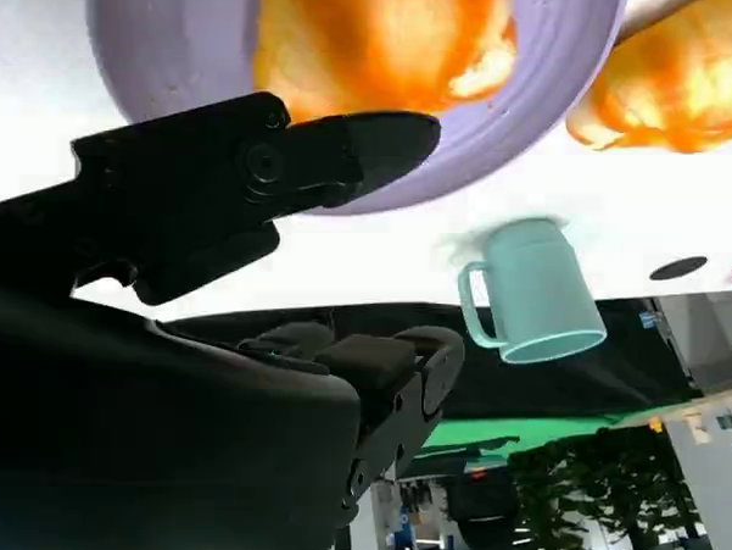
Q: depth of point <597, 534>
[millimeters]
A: 3677 millimeters
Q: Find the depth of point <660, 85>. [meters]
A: 0.205 meters
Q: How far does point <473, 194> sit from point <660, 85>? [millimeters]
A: 135 millimeters
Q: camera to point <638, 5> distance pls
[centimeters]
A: 20.7 centimeters
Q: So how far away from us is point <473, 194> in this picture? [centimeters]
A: 32.5 centimeters
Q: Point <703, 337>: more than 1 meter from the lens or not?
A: yes
